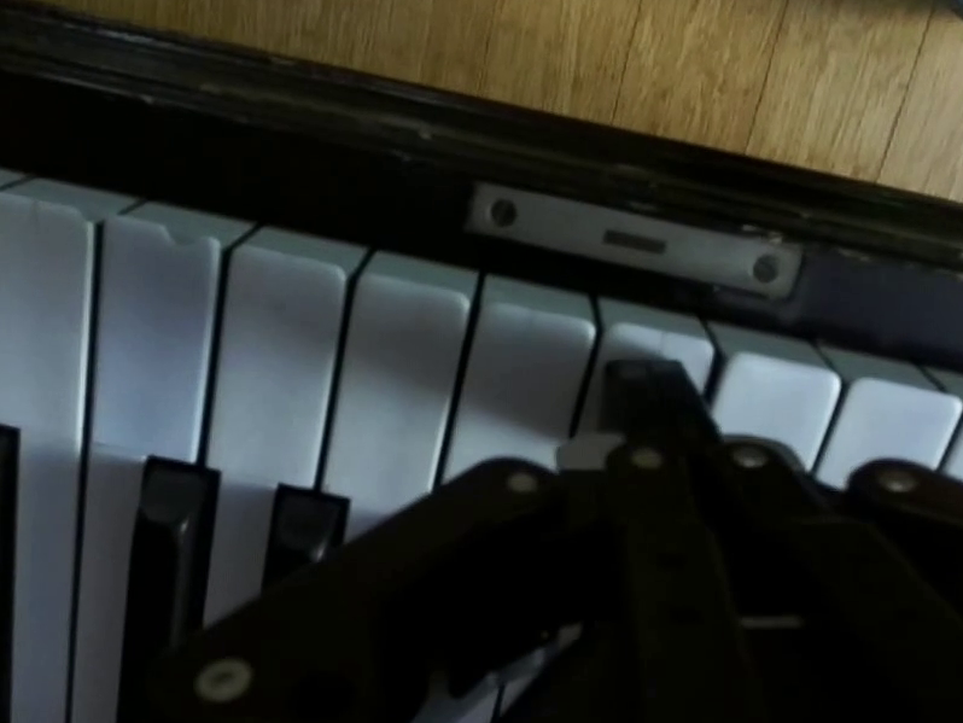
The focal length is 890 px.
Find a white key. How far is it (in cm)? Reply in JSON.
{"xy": [287, 270], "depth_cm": 16.4}
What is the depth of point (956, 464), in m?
0.171
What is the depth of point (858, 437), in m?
0.170
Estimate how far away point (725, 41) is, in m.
0.837
